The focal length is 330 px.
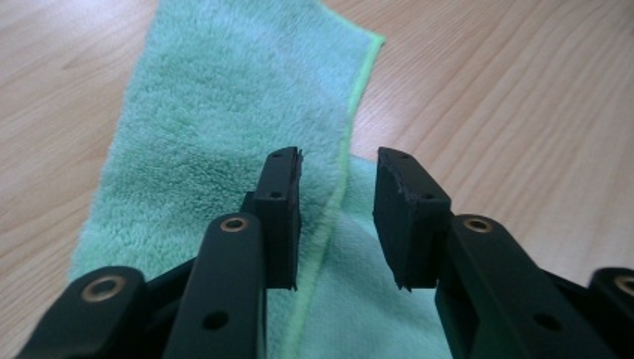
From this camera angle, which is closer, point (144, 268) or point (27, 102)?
point (144, 268)

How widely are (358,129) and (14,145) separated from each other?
16.6cm

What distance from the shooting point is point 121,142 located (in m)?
0.152

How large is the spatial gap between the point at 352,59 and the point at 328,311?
13.7 cm

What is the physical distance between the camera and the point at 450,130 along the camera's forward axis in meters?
0.173

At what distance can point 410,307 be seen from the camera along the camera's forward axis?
0.442 ft

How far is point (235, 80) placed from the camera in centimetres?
17.0

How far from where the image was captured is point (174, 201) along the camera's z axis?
0.137 m

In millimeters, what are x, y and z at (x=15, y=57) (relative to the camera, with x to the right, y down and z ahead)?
(-161, -65, 173)

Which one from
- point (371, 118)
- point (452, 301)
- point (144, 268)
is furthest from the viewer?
point (371, 118)

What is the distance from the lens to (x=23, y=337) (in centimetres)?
12.3

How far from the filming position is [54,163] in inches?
5.93

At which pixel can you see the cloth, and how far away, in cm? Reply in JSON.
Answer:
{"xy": [226, 112], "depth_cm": 16.4}

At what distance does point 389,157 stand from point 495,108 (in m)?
0.114

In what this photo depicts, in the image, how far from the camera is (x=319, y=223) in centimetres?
14.7

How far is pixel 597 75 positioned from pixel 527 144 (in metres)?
0.077

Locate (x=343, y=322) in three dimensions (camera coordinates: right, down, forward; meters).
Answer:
(0.011, 0.058, 0.132)

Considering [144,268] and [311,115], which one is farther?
[311,115]
